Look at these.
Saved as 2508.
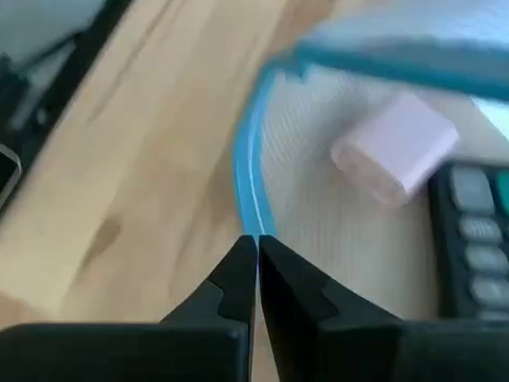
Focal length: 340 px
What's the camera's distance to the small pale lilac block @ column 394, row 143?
18.3 cm
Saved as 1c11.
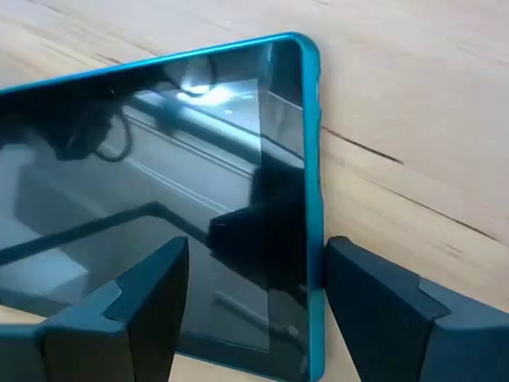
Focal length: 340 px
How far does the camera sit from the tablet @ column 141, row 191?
11.6 cm
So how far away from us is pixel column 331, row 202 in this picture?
10.1 cm
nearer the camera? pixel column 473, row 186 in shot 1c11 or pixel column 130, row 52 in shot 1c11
Pixel column 473, row 186 in shot 1c11
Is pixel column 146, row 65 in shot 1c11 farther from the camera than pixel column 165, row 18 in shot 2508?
Nope
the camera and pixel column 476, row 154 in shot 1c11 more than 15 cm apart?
Nope
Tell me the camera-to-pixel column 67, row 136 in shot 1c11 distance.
12.4 cm
